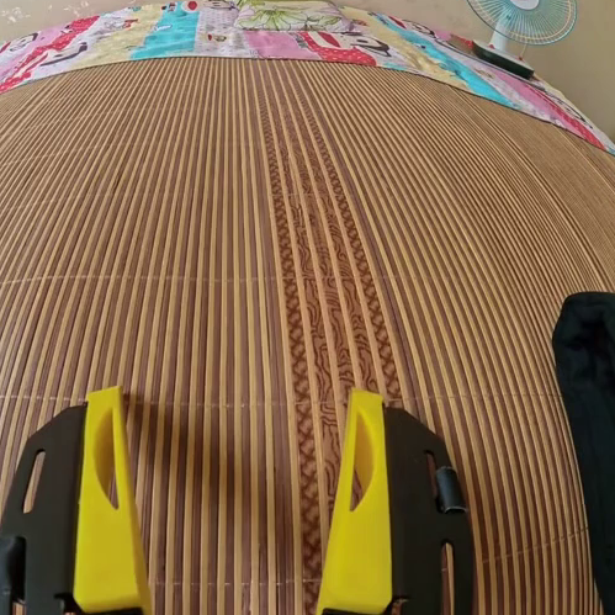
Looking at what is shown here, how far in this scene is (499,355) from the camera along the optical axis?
7.18 inches

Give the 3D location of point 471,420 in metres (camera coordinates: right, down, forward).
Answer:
(0.081, 0.049, 0.153)

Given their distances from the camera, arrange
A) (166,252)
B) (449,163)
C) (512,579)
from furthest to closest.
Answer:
(449,163)
(166,252)
(512,579)

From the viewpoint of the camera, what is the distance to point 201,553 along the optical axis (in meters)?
0.097

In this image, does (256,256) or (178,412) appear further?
(256,256)

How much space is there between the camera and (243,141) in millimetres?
267

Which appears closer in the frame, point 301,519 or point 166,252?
point 301,519

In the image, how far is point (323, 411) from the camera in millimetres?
142

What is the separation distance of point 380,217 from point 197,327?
143mm

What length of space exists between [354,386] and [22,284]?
0.185 metres

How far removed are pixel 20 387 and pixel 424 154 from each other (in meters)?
0.355

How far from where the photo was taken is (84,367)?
0.130m

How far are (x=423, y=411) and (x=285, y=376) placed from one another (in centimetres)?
6.6

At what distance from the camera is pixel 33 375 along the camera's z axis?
0.402ft

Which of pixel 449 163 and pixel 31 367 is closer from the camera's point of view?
pixel 31 367

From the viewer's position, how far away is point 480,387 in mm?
166

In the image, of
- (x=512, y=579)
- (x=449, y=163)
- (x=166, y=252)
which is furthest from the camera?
(x=449, y=163)

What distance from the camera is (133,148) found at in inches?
9.64

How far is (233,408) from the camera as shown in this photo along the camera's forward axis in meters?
0.134

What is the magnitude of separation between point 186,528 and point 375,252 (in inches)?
6.92

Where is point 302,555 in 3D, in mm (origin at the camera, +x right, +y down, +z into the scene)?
(2, 89, 105)

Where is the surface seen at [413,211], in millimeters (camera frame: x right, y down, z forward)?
(76, -70, 246)

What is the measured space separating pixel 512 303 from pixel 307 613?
211 millimetres
